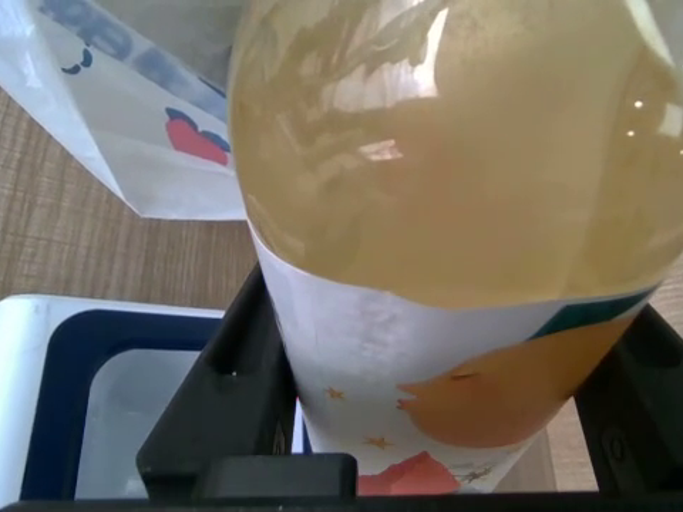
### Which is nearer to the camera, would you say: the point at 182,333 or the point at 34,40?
the point at 34,40

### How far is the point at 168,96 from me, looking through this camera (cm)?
19.7 cm

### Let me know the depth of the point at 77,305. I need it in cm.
17.4 cm

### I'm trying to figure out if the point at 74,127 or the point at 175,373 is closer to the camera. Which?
the point at 74,127

